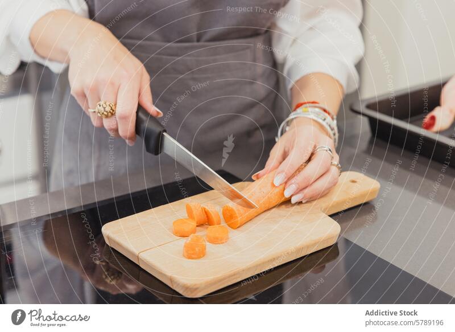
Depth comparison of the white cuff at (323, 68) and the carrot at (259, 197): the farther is the white cuff.
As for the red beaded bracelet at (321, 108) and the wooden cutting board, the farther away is the red beaded bracelet.
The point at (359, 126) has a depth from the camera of one hundred thirty-six centimetres.
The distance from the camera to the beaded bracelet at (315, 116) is one hundred twenty-one centimetres.
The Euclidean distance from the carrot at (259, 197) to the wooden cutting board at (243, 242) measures nine centimetres.
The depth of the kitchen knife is one hundred eight centimetres.
